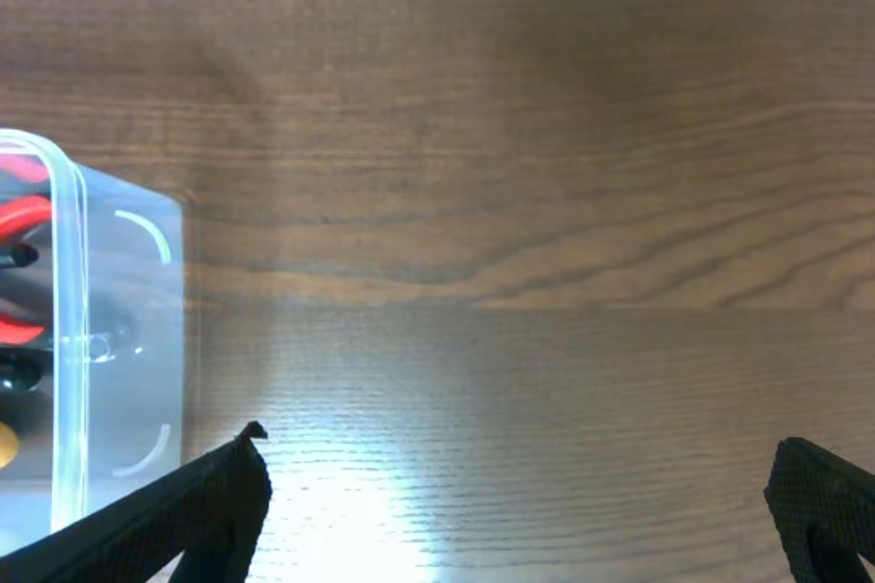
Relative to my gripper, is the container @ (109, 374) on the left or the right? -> left
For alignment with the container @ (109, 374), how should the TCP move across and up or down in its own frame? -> 22.3 centimeters to the left, then 9.0 centimeters down
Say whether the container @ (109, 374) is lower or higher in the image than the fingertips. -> higher
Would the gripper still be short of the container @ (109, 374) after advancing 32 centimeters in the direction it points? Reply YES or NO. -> NO
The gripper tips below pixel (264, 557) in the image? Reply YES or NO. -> NO
